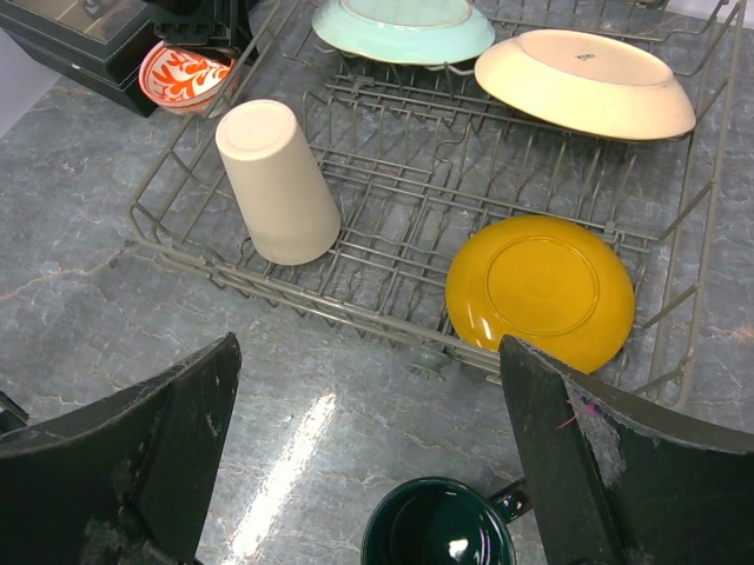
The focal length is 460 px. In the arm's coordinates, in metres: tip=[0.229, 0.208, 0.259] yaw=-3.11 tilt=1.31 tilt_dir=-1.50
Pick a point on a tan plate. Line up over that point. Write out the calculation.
Tan plate: at (590, 82)
Where the gripper would land: (421, 438)
Offset right in the image ≈ 0.152 m
Offset up in the image ≈ 0.247 m
Image right, in the arm's axes = (cos(yaw), sin(yaw)) = (cos(-3.11), sin(-3.11)) = (-1.000, -0.032)
Image up, in the arm's axes = (-sin(yaw), cos(yaw)) = (0.032, -1.000)
Move = offset right * image right + offset up * image up = 0.152 * (-1.000, -0.032) + 0.247 * (0.032, -1.000) = (-0.144, -0.252) m
Target = tip + move = (0.229, 0.208) + (-0.144, -0.252) = (0.085, -0.044) m
Distance to move = sqrt((-0.144)^2 + (-0.252)^2) = 0.290 m
Already lined up (within 0.02 m)? 0.290 >= 0.02, so no
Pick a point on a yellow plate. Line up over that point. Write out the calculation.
Yellow plate: at (537, 279)
Where the gripper would land: (421, 438)
Offset right in the image ≈ 0.103 m
Offset up in the image ≈ 0.117 m
Image right, in the arm's axes = (cos(yaw), sin(yaw)) = (cos(-3.11), sin(-3.11)) = (-1.000, -0.032)
Image up, in the arm's axes = (-sin(yaw), cos(yaw)) = (0.032, -1.000)
Move = offset right * image right + offset up * image up = 0.103 * (-1.000, -0.032) + 0.117 * (0.032, -1.000) = (-0.099, -0.120) m
Target = tip + move = (0.229, 0.208) + (-0.099, -0.120) = (0.130, 0.088) m
Distance to move = sqrt((-0.099)^2 + (-0.120)^2) = 0.156 m
Already lined up (within 0.02 m)? 0.156 >= 0.02, so no
